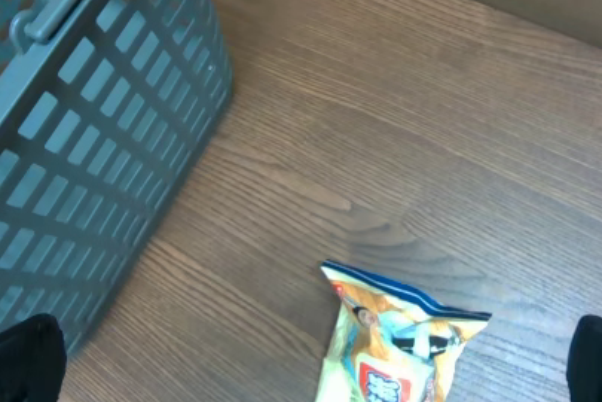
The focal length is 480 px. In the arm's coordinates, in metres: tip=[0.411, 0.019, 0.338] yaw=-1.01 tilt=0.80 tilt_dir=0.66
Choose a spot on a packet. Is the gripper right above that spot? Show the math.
Packet: pixel (400, 335)
Going straight down, the gripper lands at: (346, 343)
Gap right in the picture ≈ 0.041 m
Gap up in the picture ≈ 0.006 m
Picture right, in the arm's axes = (cos(yaw), sin(yaw)) = (cos(-1.01), sin(-1.01)) = (0.532, -0.847)
Picture up, in the arm's axes = (-sin(yaw), cos(yaw)) = (0.847, 0.532)
Move = gap right × picture right + gap up × picture up = 0.041 × (0.532, -0.847) + 0.006 × (0.847, 0.532) = (0.027, -0.032) m
Target = tip + move = (0.411, 0.019) + (0.027, -0.032) = (0.438, -0.013) m
Distance to move = √(0.027² + (-0.032)²) = 0.042 m
Lined up (within 0.02 m)? 0.042 ≥ 0.02, so no
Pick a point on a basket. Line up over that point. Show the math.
Basket: pixel (30, 64)
Going straight down, the gripper lands at: (346, 343)
Gap right in the picture ≈ -0.134 m
Gap up in the picture ≈ 0.119 m
Picture right, in the arm's axes = (cos(yaw), sin(yaw)) = (cos(-1.01), sin(-1.01)) = (0.532, -0.847)
Picture up, in the arm's axes = (-sin(yaw), cos(yaw)) = (0.847, 0.532)
Move = gap right × picture right + gap up × picture up = -0.134 × (0.532, -0.847) + 0.119 × (0.847, 0.532) = (0.030, 0.177) m
Target = tip + move = (0.411, 0.019) + (0.030, 0.177) = (0.441, 0.196) m
Distance to move = √(0.030² + 0.177²) = 0.180 m
Already lined up (within 0.02 m)? 0.180 ≥ 0.02, so no
